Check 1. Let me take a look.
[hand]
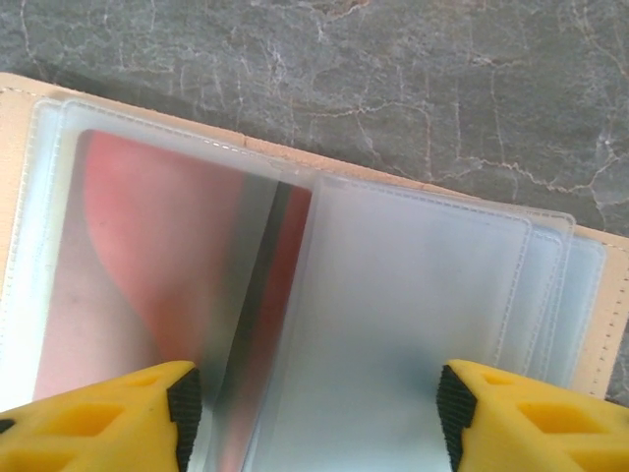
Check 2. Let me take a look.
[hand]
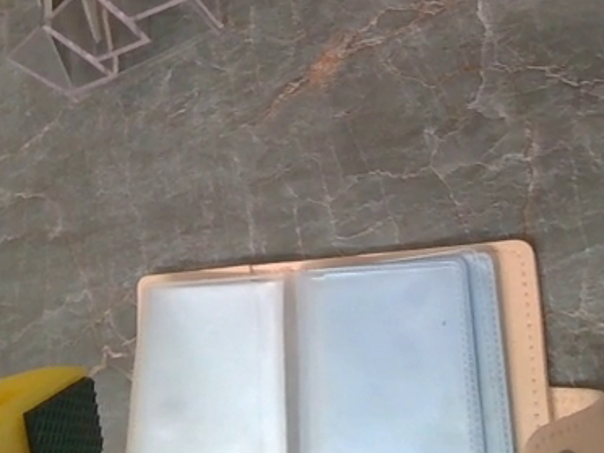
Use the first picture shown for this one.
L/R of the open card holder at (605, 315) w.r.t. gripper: right
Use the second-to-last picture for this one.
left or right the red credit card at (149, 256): left
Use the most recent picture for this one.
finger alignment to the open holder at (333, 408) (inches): 0 to the left, 3 down
